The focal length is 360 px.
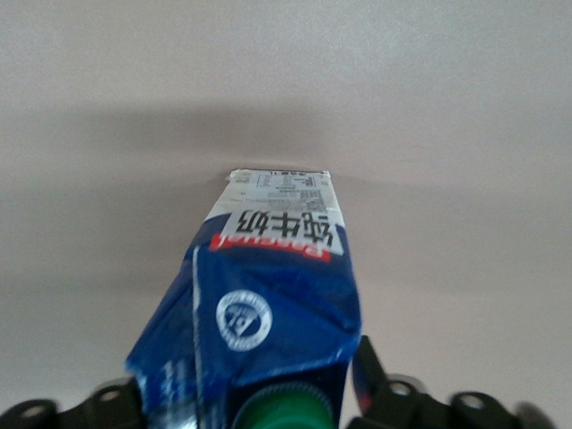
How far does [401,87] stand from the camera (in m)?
0.250

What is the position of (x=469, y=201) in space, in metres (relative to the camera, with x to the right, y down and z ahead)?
(0.143, -0.010, 0.279)

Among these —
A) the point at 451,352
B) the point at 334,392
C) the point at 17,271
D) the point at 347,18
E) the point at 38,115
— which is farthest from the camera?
the point at 451,352

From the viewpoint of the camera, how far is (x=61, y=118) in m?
0.256

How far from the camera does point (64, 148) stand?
264mm

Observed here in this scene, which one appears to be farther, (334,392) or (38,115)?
(38,115)

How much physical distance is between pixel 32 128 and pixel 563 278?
17.25 inches

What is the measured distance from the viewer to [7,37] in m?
0.239

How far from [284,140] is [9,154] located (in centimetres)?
20.3

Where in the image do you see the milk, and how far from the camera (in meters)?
(269, 290), 0.116 meters

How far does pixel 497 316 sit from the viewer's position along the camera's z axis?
0.316m

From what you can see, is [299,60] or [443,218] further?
[443,218]

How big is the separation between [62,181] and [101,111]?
0.210 feet

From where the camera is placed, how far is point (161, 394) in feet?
0.328

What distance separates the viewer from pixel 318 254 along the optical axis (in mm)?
136

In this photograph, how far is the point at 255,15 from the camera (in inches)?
9.22

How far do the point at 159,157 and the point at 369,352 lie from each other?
20.3 centimetres

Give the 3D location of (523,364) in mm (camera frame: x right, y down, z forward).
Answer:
(224, 142, 335)
